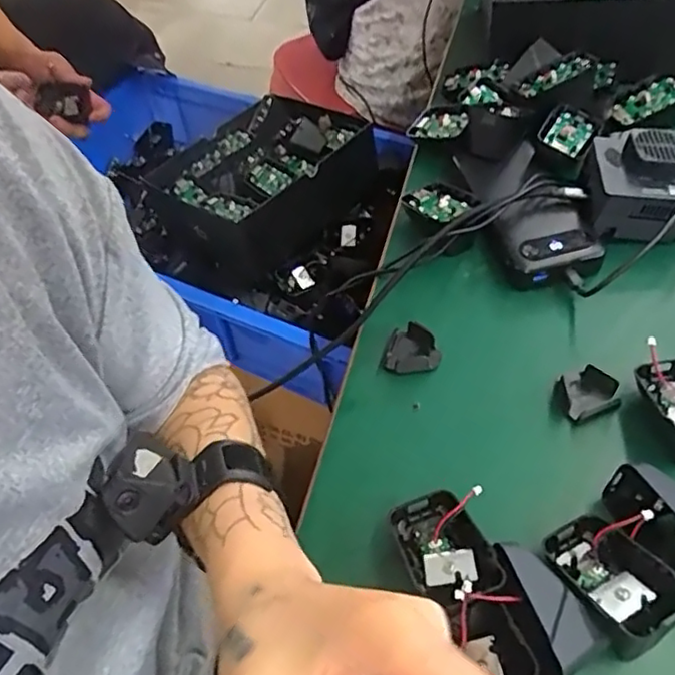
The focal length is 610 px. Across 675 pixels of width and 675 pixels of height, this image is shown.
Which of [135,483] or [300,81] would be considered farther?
[300,81]

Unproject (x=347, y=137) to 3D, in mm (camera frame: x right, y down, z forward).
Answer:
(12, -262, 804)

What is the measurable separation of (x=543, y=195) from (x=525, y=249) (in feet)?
0.18

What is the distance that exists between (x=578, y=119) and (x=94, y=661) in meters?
0.55

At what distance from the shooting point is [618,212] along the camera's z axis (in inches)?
18.58

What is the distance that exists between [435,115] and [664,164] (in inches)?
8.42

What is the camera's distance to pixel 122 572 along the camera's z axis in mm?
374

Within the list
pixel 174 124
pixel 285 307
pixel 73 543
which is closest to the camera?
pixel 73 543

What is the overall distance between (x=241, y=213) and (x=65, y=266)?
453 mm

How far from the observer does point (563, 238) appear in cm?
47.5

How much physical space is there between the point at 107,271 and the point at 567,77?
449mm

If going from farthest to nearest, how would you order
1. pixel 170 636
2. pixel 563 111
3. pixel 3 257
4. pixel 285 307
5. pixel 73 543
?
pixel 285 307
pixel 563 111
pixel 170 636
pixel 73 543
pixel 3 257

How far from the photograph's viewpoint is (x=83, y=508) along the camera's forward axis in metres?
0.28

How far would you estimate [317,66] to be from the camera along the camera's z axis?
1.13 m

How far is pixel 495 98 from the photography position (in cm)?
56.9

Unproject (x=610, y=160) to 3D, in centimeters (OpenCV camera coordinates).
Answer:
(21.5, -13.9, 48.4)

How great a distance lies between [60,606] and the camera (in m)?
0.28

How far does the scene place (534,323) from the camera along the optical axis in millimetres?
458

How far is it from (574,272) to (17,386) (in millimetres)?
380

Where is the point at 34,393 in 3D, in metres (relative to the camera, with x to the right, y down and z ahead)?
(-0.125, 0.023, 0.252)

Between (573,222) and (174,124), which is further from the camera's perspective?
(174,124)

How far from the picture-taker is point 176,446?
1.161 ft

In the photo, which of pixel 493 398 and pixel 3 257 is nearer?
pixel 3 257
